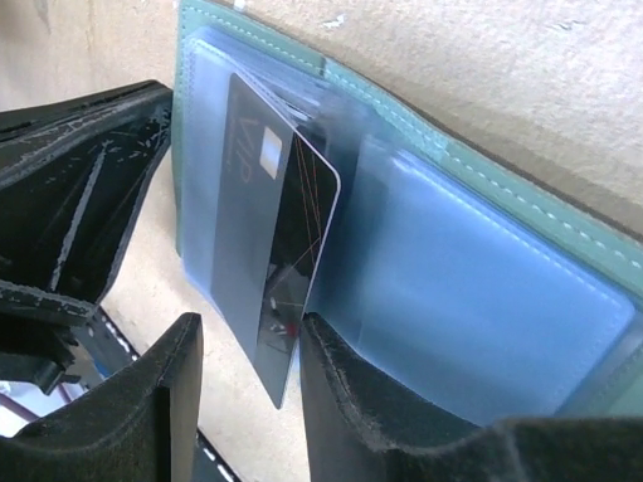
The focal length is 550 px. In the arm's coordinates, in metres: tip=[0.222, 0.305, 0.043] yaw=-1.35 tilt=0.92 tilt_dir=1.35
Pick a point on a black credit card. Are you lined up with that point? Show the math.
Black credit card: pixel (277, 175)
Spot straight below the gripper: (285, 303)
Error right in the image ≈ -0.006 m
Error up in the image ≈ 0.037 m
Image right, in the arm's axes = (cos(yaw), sin(yaw)) = (cos(-1.35), sin(-1.35)) = (0.219, -0.976)
Image up, in the arm's axes = (-sin(yaw), cos(yaw)) = (0.976, 0.219)
Move = error right * image right + error up * image up = -0.006 * (0.219, -0.976) + 0.037 * (0.976, 0.219) = (0.035, 0.014) m
Goal = tip + move = (0.222, 0.305) + (0.035, 0.014) = (0.257, 0.319) m
Length of the move = sqrt(0.035^2 + 0.014^2) = 0.038 m
Lined up (within 0.02 m)? 0.038 >= 0.02, so no
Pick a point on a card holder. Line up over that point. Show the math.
Card holder: pixel (558, 322)
Spot straight below the gripper: (285, 303)
Error right in the image ≈ 0.065 m
Error up in the image ≈ 0.025 m (measured in the arm's xy plane; from this camera angle, the point appears below the landing spot)
Image right, in the arm's axes = (cos(yaw), sin(yaw)) = (cos(-1.35), sin(-1.35)) = (0.219, -0.976)
Image up, in the arm's axes = (-sin(yaw), cos(yaw)) = (0.976, 0.219)
Move = error right * image right + error up * image up = 0.065 * (0.219, -0.976) + 0.025 * (0.976, 0.219) = (0.039, -0.058) m
Goal = tip + move = (0.222, 0.305) + (0.039, -0.058) = (0.261, 0.247) m
Length of the move = sqrt(0.039^2 + (-0.058)^2) = 0.070 m
Lined up to begin with (within 0.02 m)? 0.070 >= 0.02, so no
